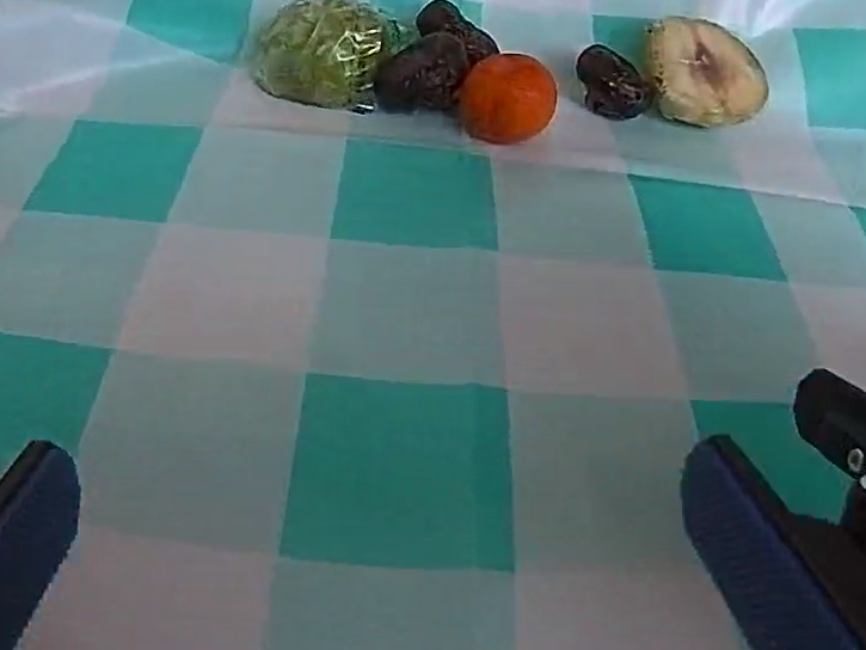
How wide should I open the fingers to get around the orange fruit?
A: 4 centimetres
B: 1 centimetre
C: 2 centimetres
A
